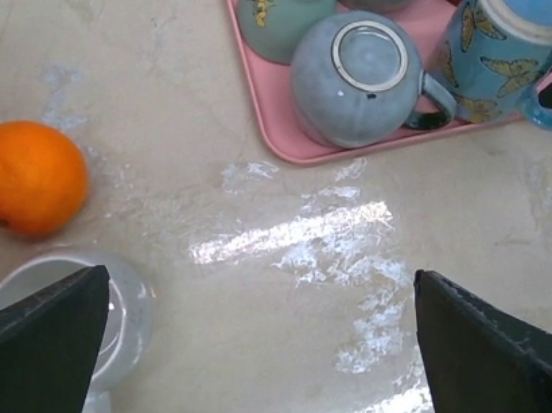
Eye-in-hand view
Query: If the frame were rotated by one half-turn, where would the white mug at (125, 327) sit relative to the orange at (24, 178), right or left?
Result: Left.
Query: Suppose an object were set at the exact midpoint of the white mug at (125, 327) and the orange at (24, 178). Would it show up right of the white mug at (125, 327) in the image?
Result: No.
